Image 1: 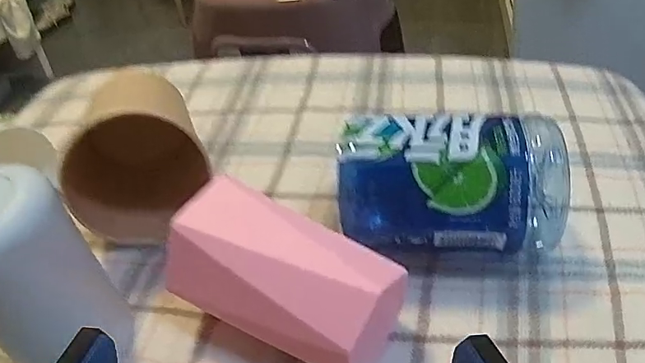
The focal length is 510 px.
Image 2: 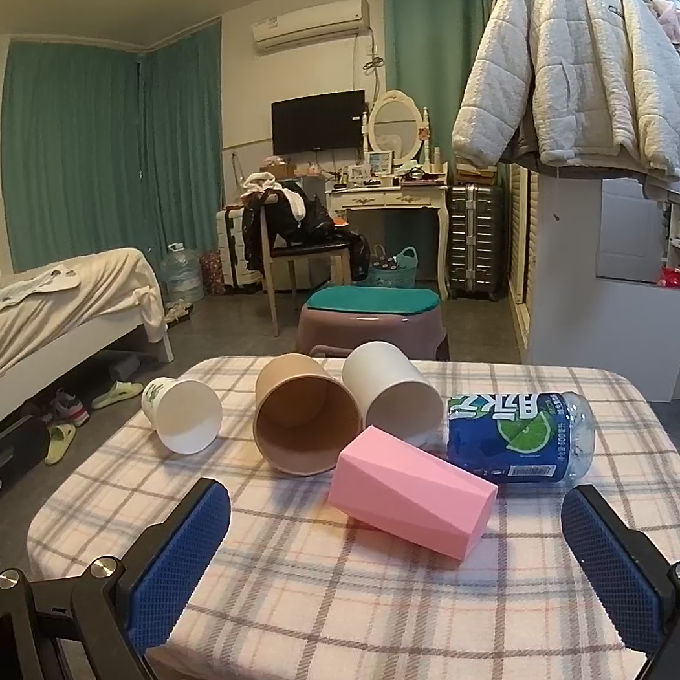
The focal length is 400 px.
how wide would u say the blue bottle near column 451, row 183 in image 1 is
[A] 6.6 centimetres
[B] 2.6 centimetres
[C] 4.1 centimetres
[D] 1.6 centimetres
A
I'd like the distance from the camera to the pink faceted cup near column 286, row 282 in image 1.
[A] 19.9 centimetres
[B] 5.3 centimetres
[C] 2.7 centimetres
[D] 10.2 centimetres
A
